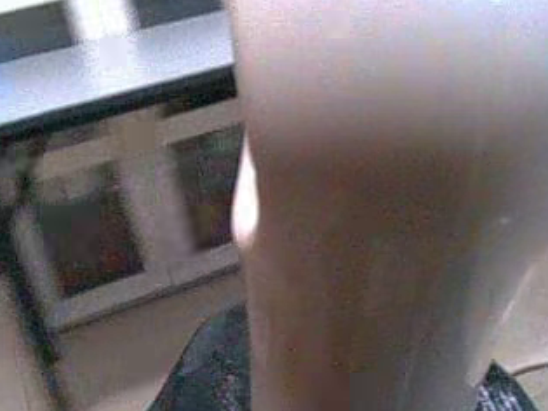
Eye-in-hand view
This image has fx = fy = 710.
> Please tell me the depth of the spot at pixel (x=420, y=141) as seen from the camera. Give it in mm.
51
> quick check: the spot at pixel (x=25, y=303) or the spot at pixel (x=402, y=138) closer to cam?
spot at pixel (x=402, y=138)
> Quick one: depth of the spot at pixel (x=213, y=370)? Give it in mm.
69
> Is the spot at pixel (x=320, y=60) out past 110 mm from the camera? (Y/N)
N
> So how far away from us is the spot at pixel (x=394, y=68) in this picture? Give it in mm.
50
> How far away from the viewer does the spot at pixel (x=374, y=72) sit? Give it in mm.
50
